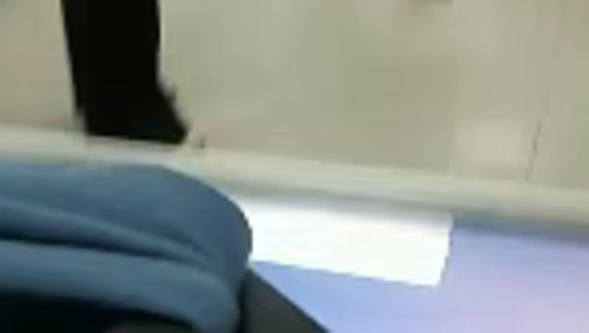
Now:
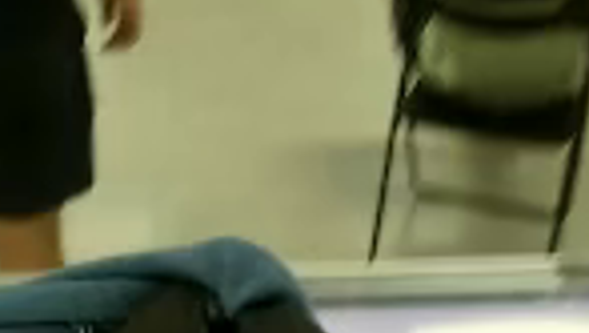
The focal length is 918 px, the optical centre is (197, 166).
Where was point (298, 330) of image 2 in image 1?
on the gripper
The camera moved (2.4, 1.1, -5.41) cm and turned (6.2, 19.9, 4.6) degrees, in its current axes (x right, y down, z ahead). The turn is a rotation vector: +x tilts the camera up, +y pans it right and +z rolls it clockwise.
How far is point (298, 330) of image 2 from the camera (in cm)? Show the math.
Match in image 1: it moves with the camera, so can't triangulate
Depth by eye ~ 13.2 cm
